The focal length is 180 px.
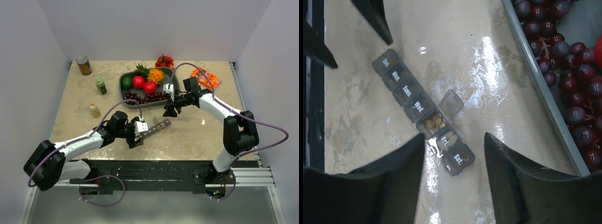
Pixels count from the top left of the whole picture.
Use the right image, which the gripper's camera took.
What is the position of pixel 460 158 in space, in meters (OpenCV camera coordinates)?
(0.006, 0.055, 0.230)

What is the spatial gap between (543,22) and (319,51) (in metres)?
0.27

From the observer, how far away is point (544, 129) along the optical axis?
243 mm

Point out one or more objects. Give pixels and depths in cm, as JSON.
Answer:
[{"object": "containers", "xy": [423, 112], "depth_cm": 24.5}, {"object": "golden pills", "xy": [437, 120], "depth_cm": 25.2}]

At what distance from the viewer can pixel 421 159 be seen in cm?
14.1

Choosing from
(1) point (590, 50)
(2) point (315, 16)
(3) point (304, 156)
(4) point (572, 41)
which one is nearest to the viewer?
(1) point (590, 50)

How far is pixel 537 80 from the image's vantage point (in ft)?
0.62

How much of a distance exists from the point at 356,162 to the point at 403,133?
85 millimetres

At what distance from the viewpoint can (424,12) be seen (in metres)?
0.29

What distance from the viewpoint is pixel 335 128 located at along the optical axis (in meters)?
0.28

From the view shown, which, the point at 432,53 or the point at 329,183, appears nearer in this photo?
the point at 329,183

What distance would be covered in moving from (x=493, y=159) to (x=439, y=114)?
14.6cm

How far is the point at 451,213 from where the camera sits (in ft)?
0.80

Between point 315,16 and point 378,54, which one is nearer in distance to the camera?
point 378,54

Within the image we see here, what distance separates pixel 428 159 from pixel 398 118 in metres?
0.07

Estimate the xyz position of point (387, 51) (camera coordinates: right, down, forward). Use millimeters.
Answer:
(-100, -92, 265)

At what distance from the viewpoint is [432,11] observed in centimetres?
28.9

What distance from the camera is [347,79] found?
0.963 feet
